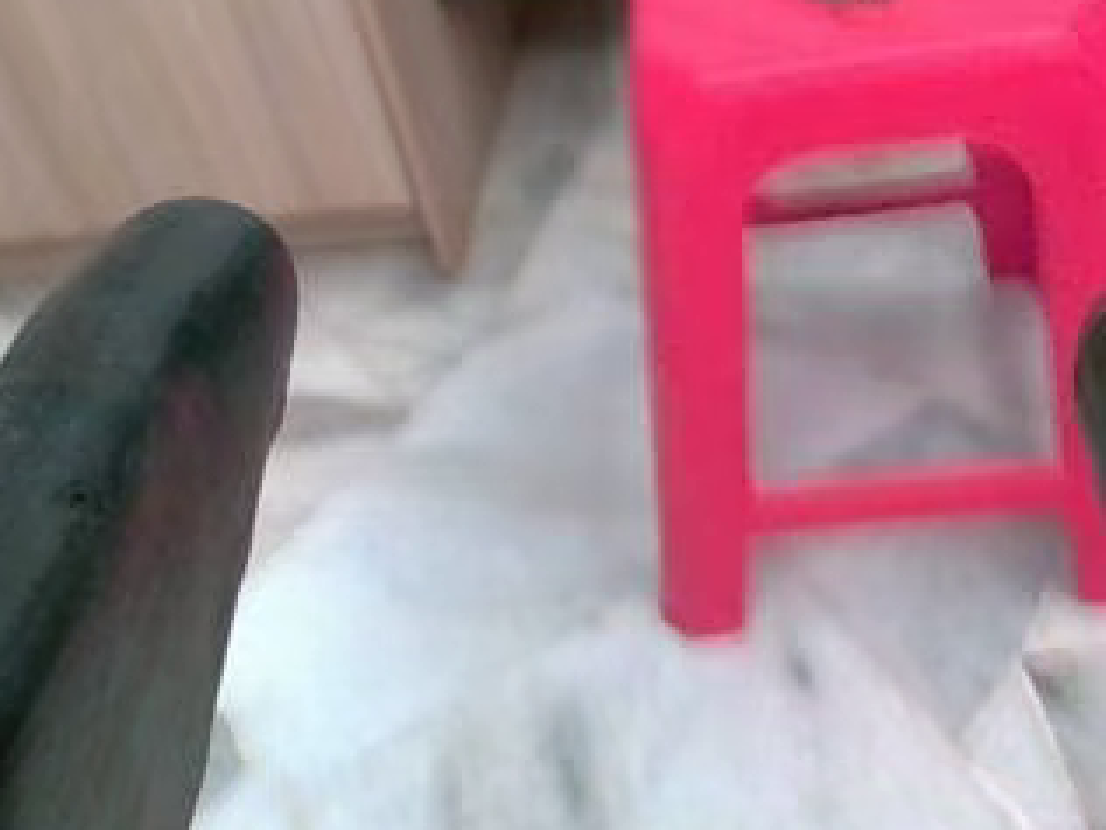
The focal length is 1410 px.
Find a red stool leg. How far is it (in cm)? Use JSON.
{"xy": [694, 218], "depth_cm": 79.2}
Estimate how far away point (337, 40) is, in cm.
118.8
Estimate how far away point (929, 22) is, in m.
0.753
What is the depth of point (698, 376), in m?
0.849
